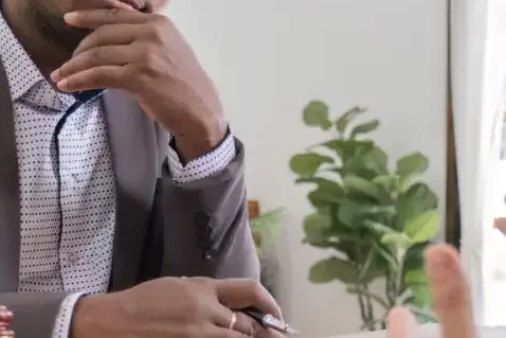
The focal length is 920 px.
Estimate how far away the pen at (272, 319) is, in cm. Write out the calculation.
Opposite edges: (240, 310), (295, 331)
Physical size across the view ~ 5.5 cm
Size in pixels = sqrt((295 - 240)**2 + (331 - 310)**2) = 59 px
Depth = focal length * physical size / size in pixels = 920 * 5.5 / 59 = 85.8 cm
